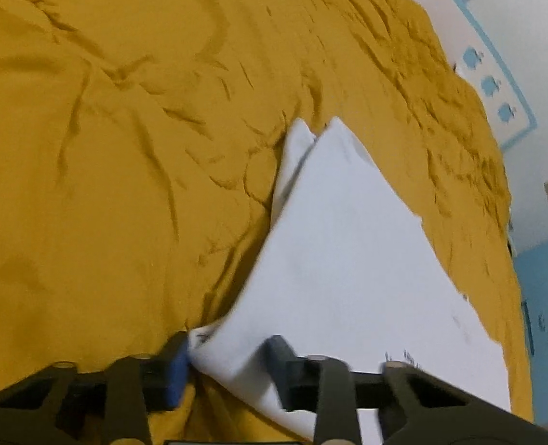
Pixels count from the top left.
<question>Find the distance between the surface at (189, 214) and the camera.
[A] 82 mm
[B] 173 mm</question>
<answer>B</answer>
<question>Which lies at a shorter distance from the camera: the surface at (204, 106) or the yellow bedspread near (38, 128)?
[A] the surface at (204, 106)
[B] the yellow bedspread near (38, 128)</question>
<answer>B</answer>
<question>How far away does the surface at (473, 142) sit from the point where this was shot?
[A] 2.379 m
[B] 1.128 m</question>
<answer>B</answer>
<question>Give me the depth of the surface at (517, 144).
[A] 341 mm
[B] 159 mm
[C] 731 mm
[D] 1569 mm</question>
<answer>D</answer>
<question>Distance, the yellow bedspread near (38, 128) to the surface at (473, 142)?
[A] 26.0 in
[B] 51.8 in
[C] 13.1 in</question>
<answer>B</answer>
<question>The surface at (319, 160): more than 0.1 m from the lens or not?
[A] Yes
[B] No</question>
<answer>A</answer>
